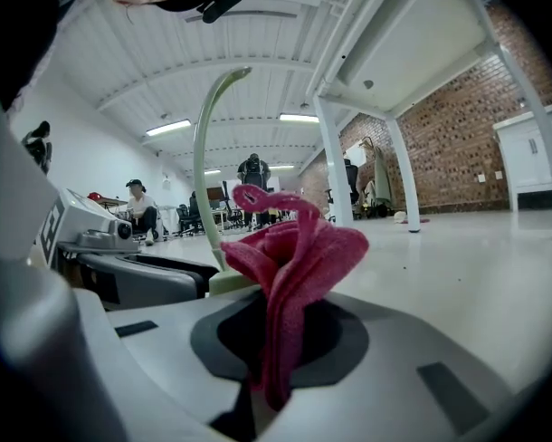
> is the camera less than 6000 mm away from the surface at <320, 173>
yep
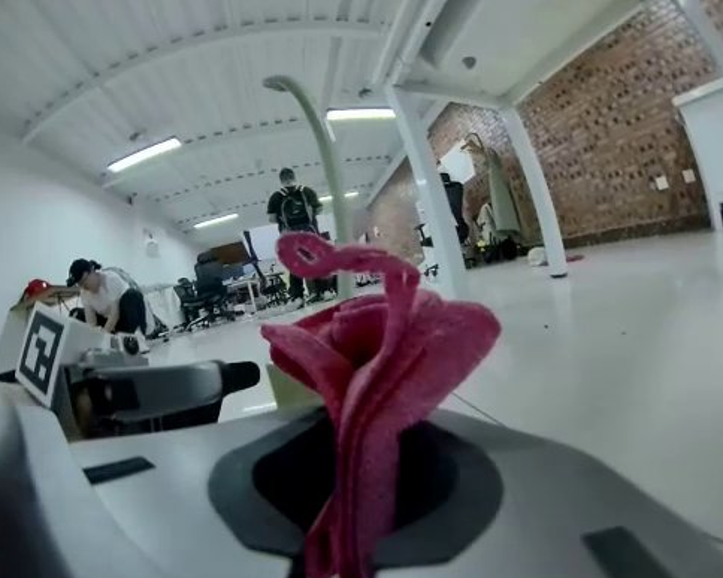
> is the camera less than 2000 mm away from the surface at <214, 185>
nope
